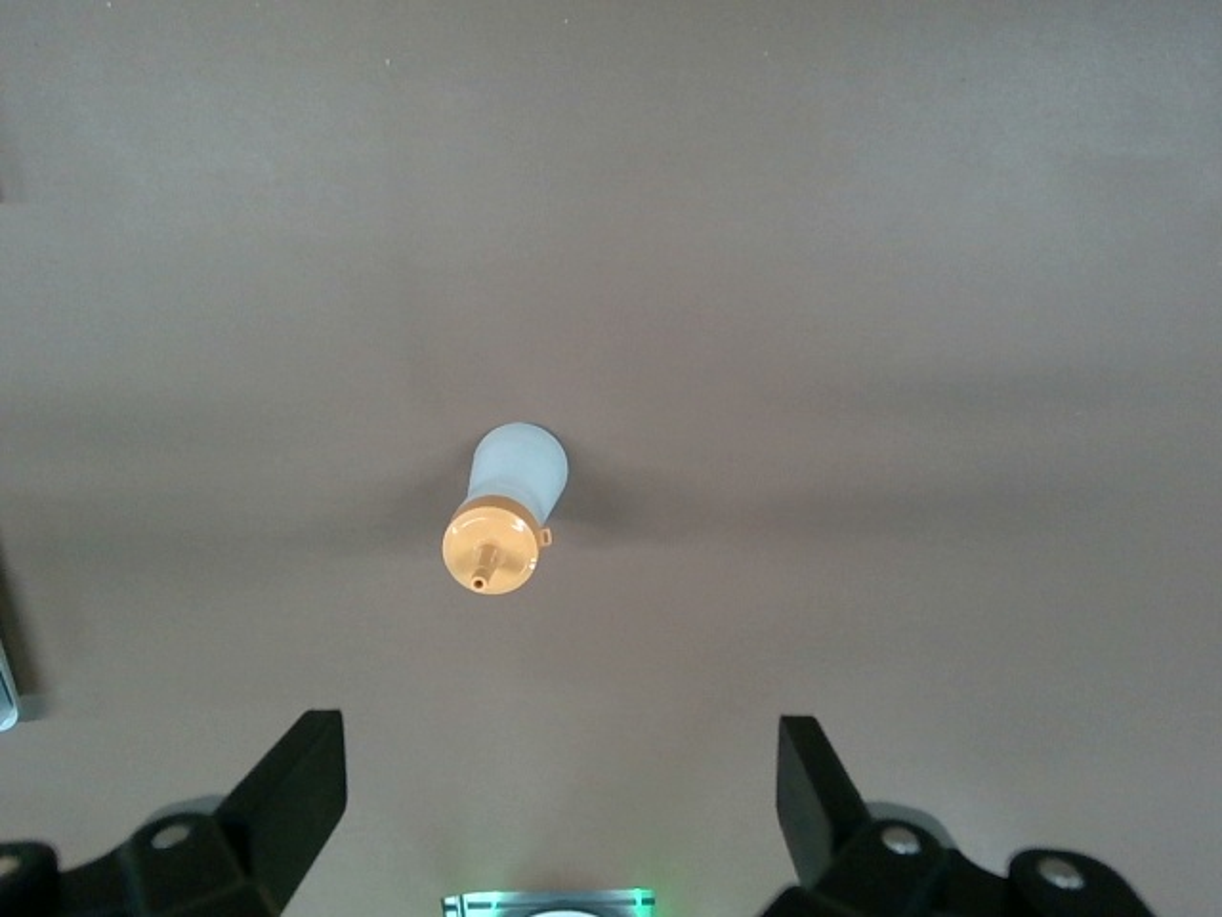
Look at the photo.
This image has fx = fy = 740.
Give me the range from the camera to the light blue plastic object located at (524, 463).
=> 48.3 cm, roughly.
